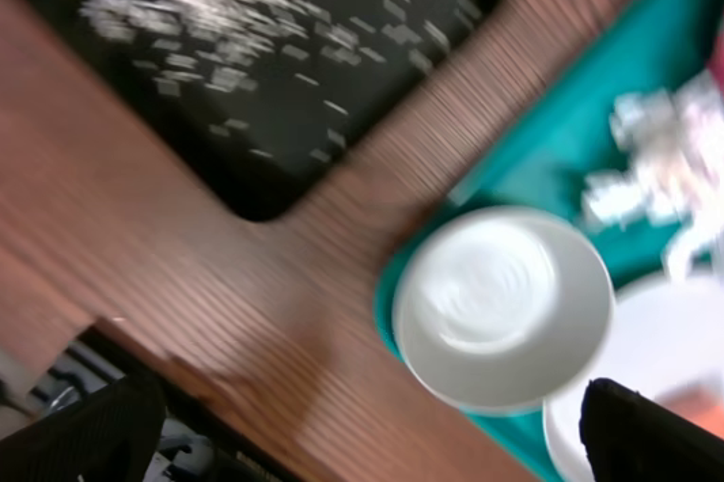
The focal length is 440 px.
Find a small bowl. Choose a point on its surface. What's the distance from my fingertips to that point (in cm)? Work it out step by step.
Where the fingertips would meet: at (369, 394), depth ≈ 9.5 cm
Small bowl: at (501, 307), depth ≈ 28.1 cm
Forward = object depth − fingertip depth = 28.1 − 9.5 = 18.6 cm
Right of the fingertips ≈ 8.3 cm
Down from the fingertips ≈ 1.0 cm
Total distance = √(forward² + right² + down²) = √(18.6² + 8.3² + 1.0²) = 20.4 cm
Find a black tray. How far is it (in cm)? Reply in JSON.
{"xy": [265, 116], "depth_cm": 25.7}
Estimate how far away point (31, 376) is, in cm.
30.4
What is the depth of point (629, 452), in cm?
7.9
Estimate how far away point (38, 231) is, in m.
0.28
